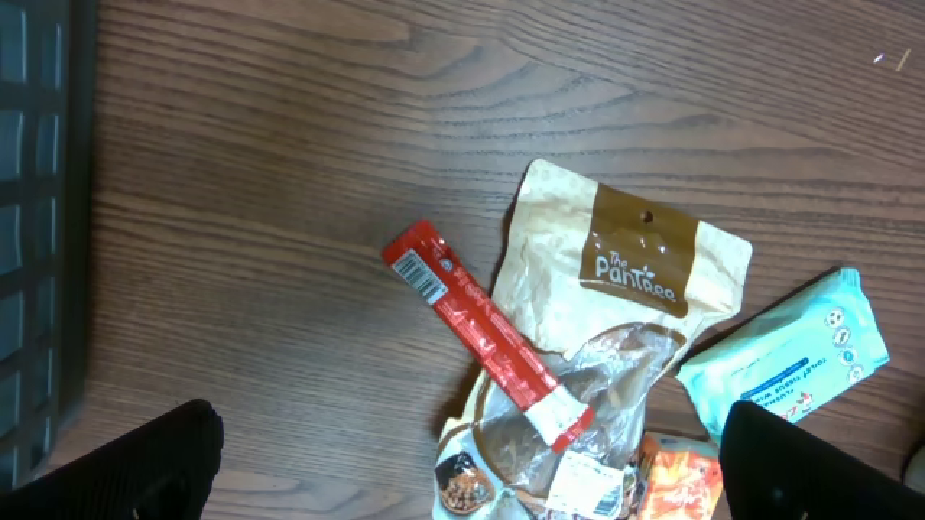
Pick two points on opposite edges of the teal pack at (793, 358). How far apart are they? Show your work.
Actual span ≈ 12.8 cm
Edges: (698, 414), (872, 313)
Span in the image = √((872 − 698)² + (414 − 313)²) = 201 px
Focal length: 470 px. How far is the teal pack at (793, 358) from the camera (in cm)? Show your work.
Depth = focal length × actual span ÷ span in the image = 470 × 12.8 ÷ 201 = 29.9 cm
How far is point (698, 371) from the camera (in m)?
0.294
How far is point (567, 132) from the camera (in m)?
0.267
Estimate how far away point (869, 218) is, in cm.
30.2
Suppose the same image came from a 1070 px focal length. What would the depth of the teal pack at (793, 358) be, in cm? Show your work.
Depth = focal length × actual span ÷ span in the image = 1070 × 12.8 ÷ 201 = 68.1 cm
